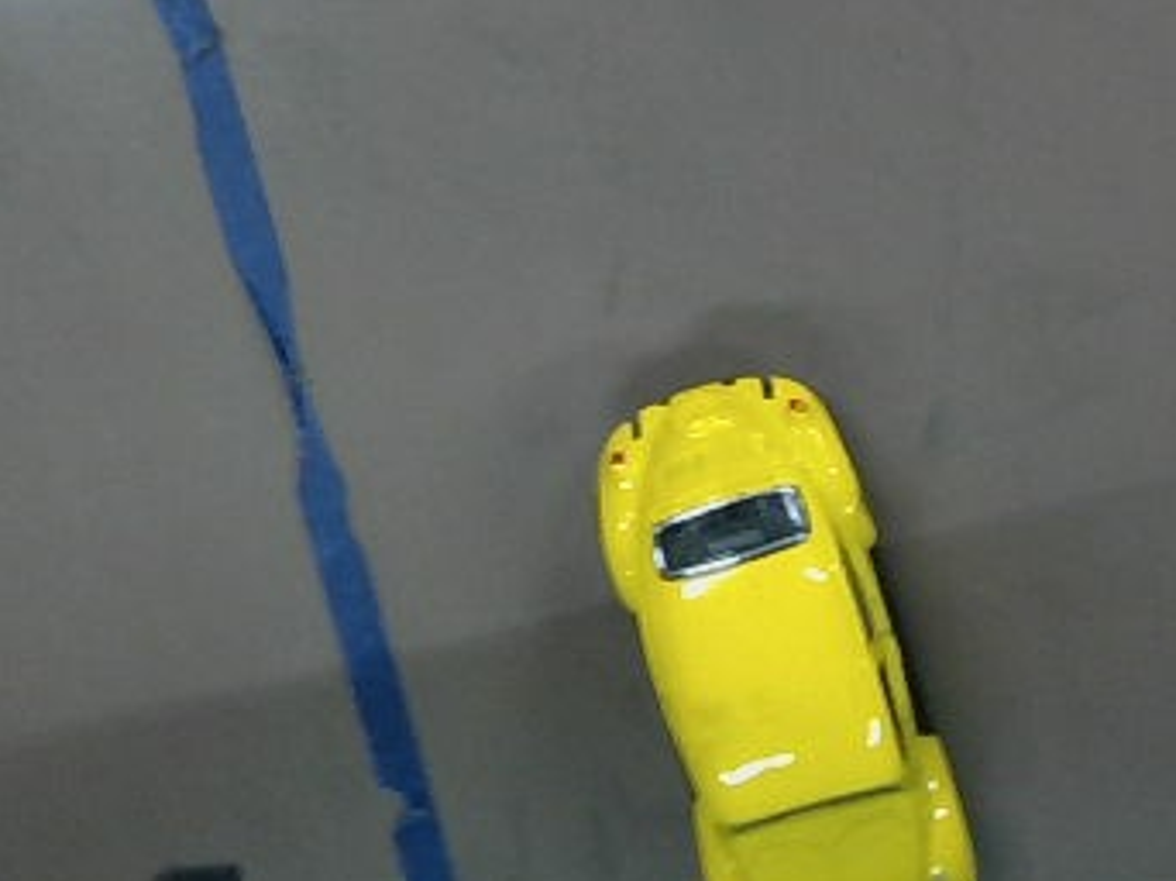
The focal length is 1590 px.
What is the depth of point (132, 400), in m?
0.306
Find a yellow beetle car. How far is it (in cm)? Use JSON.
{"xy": [730, 511], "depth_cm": 27.0}
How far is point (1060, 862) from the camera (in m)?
0.303
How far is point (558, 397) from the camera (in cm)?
30.0
